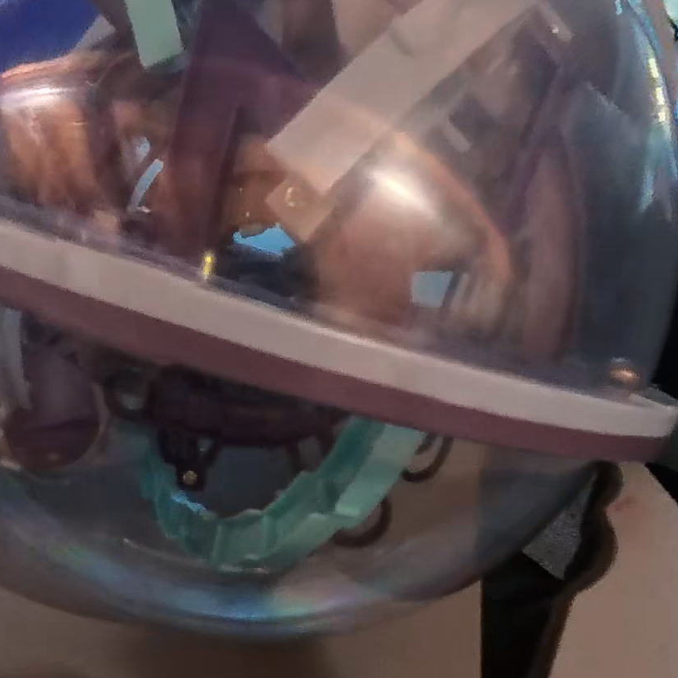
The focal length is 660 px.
Along the viewing direction, how far away is the spot at pixel (103, 303), in metres? Round it. Just the number.

0.06

In this image, is the spot at pixel (269, 487) over 0.1 m away from the camera? (Y/N)

N

If I'm looking through this camera, how far away is the spot at pixel (492, 281), in metres? Round it. Just the number.

0.08

How distant is the spot at pixel (103, 303) from the spot at pixel (310, 29), in metres? Round it. Just the number.

0.04

Is the spot at pixel (310, 29) nearer the camera than the spot at pixel (200, 355), or is it the reverse?

spot at pixel (200, 355)

depth from camera for the spot at pixel (73, 23)
Report lengths in metres. Round it. Just the number.

0.09

what is distance of the spot at pixel (520, 445) to the camera
Report lengths in metres. Round it. Just the number.

0.08

The spot at pixel (492, 281) is how far from the spot at pixel (520, 445), in metres? Round it. Just the number.

0.02

